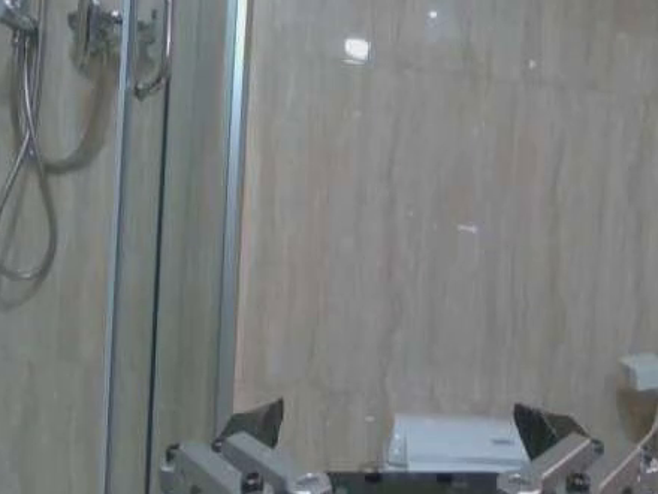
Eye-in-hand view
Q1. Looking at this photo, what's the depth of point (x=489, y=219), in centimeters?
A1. 113.9 centimetres

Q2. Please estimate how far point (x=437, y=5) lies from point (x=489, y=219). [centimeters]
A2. 41.0 centimetres

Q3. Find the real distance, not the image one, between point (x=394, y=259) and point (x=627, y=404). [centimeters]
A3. 63.4 centimetres

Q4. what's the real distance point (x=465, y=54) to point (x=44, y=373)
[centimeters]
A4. 114.2 centimetres

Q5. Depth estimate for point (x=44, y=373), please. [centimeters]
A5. 117.8 centimetres

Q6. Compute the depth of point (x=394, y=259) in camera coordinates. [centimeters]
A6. 113.8 centimetres

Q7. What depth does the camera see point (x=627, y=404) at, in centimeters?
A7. 109.5 centimetres

